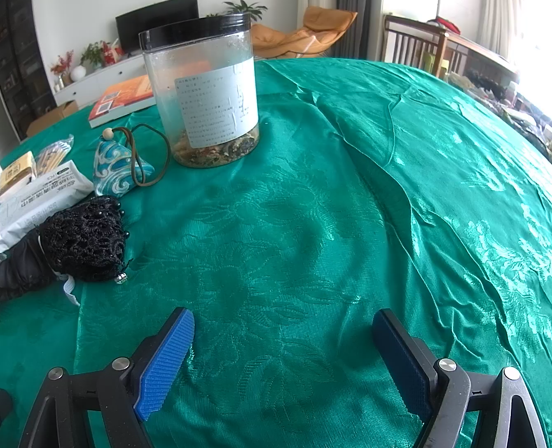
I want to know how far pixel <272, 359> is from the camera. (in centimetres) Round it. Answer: 10cm
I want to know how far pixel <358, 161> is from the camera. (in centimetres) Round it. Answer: 19cm
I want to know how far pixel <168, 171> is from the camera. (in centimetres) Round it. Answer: 20cm
